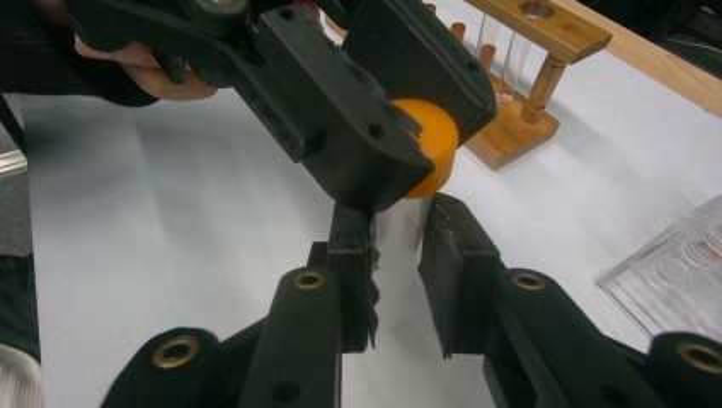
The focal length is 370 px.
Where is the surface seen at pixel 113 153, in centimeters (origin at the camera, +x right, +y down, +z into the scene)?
(-18.2, -3.7, 27.1)

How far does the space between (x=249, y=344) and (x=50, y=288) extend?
0.215 meters

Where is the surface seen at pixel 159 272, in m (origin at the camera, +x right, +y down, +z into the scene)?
(-0.118, 0.041, 0.217)

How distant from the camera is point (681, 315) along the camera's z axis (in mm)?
194

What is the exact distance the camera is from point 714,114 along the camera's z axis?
312mm

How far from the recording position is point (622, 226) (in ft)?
0.802

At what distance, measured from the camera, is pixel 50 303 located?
0.672ft

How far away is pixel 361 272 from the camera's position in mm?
76

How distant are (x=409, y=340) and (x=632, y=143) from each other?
0.797 ft

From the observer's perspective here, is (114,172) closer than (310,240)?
No

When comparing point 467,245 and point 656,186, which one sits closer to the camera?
point 467,245

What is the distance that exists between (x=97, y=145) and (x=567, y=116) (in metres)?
0.373

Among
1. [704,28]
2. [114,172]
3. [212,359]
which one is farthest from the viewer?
[704,28]

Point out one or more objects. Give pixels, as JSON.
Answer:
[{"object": "cap", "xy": [435, 135]}]

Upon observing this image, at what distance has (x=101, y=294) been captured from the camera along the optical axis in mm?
208

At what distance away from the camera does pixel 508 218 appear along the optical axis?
246 millimetres

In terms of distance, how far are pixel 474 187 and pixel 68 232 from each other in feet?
0.877

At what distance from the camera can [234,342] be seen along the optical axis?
6.6 cm
